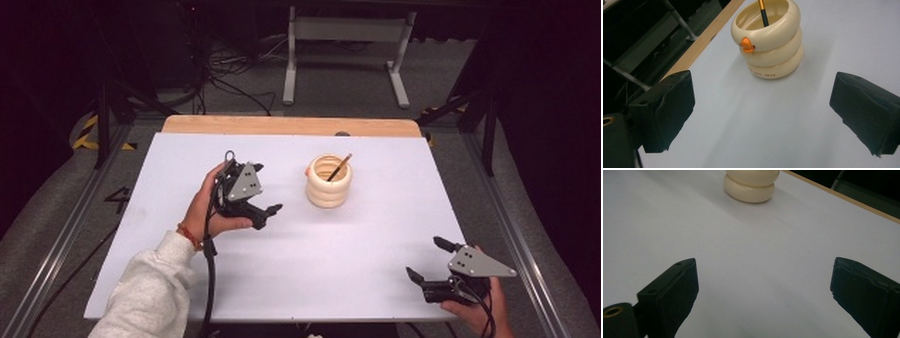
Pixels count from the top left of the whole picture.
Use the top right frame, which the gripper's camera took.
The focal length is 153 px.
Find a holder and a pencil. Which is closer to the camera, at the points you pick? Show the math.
Holder: at (767, 42), depth ≈ 19.8 cm
Pencil: at (762, 12), depth ≈ 23.7 cm
Comparison: 19.8 < 23.7
Closer to the camera: holder
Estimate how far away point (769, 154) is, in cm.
19.9
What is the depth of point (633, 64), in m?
1.29
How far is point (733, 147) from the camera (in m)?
0.22
